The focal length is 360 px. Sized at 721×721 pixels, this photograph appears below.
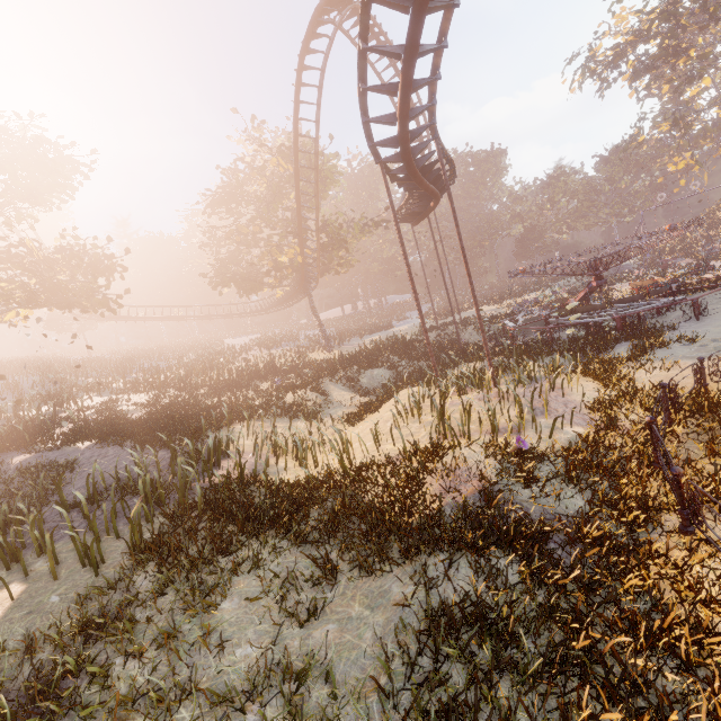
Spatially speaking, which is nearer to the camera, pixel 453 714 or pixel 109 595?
pixel 453 714

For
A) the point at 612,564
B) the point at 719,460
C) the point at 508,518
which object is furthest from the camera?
the point at 719,460

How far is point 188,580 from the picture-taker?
19.1ft

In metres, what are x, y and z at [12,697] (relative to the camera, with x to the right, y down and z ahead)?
(-4.23, 4.10, 4.38)

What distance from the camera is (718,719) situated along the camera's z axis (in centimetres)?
340

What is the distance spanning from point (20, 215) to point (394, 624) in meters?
24.9

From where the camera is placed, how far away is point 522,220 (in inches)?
2699

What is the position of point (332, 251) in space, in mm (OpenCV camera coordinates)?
(-2634, -10376, 34406)

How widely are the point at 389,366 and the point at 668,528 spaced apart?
17423 millimetres

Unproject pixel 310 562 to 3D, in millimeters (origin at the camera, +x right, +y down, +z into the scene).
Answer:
(-940, 3791, 6758)

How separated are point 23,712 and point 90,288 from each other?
2021 cm

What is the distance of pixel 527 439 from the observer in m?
9.25

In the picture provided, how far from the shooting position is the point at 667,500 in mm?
6430

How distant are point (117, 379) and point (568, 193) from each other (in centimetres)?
8614

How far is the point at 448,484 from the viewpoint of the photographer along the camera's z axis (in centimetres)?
746

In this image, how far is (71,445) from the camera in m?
15.3

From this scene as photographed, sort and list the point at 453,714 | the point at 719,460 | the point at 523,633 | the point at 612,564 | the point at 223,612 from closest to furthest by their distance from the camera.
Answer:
the point at 453,714
the point at 523,633
the point at 223,612
the point at 612,564
the point at 719,460

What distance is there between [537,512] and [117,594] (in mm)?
7447

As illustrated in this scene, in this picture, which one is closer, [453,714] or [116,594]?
[453,714]

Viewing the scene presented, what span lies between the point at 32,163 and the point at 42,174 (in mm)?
547

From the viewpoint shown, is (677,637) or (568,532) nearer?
(677,637)

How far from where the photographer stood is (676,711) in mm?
3352

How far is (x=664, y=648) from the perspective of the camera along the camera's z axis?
4.28m
